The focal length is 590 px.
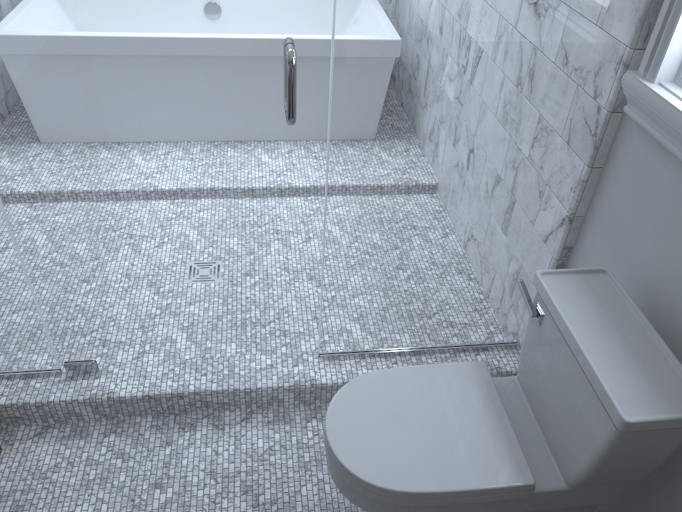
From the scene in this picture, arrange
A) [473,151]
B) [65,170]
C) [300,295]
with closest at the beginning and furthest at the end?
[300,295], [65,170], [473,151]

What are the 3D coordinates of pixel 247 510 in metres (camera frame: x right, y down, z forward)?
(-0.27, 0.72, 1.68)

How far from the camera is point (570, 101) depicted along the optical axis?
3.91 meters

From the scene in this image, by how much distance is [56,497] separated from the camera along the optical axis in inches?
66.1

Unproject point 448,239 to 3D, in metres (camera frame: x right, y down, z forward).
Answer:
(0.78, -0.12, 4.30)

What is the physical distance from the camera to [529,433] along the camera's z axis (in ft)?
4.78

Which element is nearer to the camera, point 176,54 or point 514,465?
point 514,465

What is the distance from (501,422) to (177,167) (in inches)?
125

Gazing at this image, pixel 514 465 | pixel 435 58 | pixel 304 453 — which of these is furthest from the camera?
pixel 435 58

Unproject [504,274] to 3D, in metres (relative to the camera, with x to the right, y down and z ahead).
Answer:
(1.14, 0.13, 4.13)

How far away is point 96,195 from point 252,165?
1.04 meters

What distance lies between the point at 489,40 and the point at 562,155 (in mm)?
994

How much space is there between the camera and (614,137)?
5.11 ft

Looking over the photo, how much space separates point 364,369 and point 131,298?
190cm

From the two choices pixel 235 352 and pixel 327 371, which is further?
pixel 235 352

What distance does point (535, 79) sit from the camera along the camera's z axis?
3.99 metres

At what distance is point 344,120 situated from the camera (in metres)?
4.52

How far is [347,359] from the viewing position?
201cm

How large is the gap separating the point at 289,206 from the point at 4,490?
2586 mm

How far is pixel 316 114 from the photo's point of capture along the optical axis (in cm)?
444

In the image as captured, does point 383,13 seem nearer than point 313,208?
No

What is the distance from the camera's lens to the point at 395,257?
4.02 meters

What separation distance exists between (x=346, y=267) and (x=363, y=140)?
4.17ft
